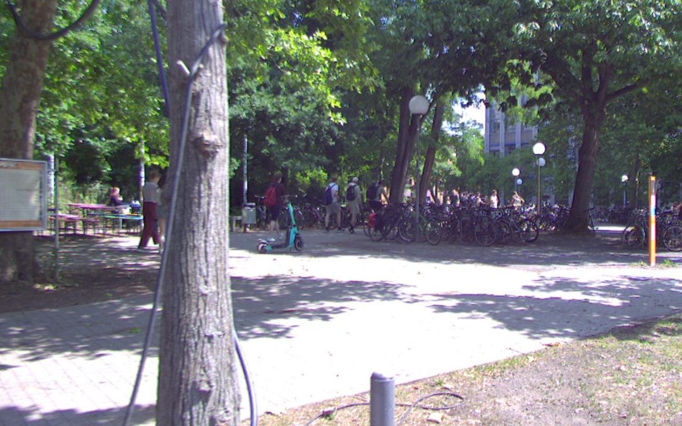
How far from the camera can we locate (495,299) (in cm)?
798

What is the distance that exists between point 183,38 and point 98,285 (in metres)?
7.27

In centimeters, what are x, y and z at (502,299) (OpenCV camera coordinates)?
(210, 108, 796)

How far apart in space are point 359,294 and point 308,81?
549 cm

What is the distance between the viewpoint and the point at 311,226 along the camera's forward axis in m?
24.4

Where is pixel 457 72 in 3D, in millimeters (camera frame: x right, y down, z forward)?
(3374, -3914, 17830)

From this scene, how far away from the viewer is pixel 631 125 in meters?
36.4

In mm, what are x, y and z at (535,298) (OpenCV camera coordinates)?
(2547, 1085, 8024)

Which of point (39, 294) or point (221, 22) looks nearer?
point (221, 22)

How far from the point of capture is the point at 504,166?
70924 mm

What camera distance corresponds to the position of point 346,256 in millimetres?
13048

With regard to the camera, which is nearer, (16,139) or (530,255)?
(530,255)

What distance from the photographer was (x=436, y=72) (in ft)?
63.2

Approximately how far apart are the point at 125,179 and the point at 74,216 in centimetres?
579

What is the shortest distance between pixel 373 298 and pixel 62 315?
3.47 meters

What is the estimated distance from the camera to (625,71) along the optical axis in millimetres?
19076

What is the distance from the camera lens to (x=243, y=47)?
2497 millimetres

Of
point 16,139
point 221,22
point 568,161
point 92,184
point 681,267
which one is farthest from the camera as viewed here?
point 568,161

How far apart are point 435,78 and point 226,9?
1812cm

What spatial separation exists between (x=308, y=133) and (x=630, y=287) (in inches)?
659

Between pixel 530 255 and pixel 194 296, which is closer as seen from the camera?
pixel 194 296

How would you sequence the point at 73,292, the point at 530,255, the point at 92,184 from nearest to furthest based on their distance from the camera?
the point at 73,292 → the point at 530,255 → the point at 92,184

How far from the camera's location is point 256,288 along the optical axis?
876 centimetres
